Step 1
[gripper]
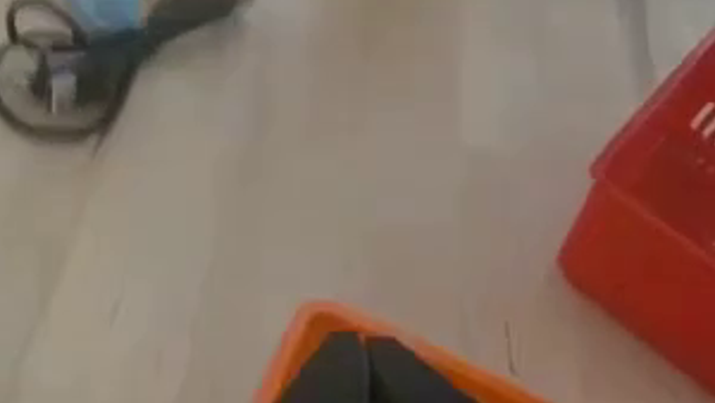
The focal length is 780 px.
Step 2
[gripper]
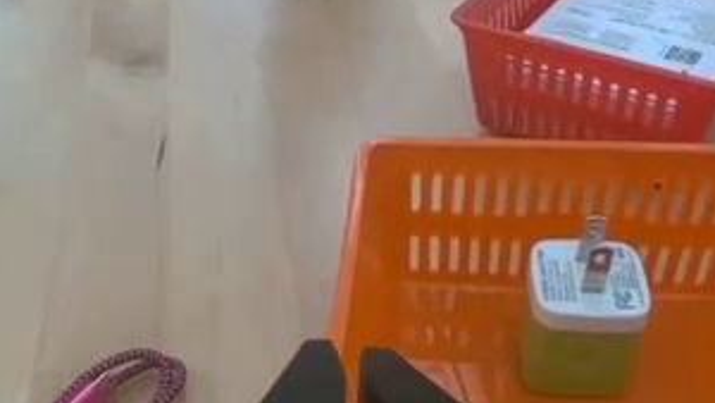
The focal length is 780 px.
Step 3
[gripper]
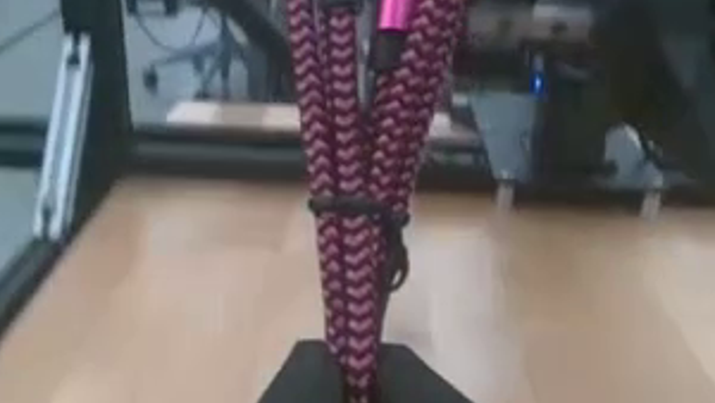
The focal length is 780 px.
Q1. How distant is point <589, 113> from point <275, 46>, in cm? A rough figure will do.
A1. 24

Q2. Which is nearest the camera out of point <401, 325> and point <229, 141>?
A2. point <401, 325>

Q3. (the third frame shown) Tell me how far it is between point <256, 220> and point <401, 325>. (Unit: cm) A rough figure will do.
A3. 16

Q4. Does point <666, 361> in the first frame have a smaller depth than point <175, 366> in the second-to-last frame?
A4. No

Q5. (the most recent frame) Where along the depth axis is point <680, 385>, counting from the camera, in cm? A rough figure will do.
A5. 41

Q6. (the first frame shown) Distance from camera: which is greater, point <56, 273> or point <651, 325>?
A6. point <651, 325>

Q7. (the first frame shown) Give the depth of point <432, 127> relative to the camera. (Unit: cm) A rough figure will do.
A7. 36

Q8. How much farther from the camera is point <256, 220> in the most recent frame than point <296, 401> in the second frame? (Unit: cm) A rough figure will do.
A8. 47

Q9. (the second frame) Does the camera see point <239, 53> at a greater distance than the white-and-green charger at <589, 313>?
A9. Yes

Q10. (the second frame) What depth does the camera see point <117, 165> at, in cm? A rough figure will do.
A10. 36

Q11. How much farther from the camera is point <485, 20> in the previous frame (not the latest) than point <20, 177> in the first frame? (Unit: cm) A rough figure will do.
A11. 8

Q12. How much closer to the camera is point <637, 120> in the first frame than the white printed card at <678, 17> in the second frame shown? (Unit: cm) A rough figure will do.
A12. 7

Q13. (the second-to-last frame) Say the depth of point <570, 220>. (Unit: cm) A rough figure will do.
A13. 27

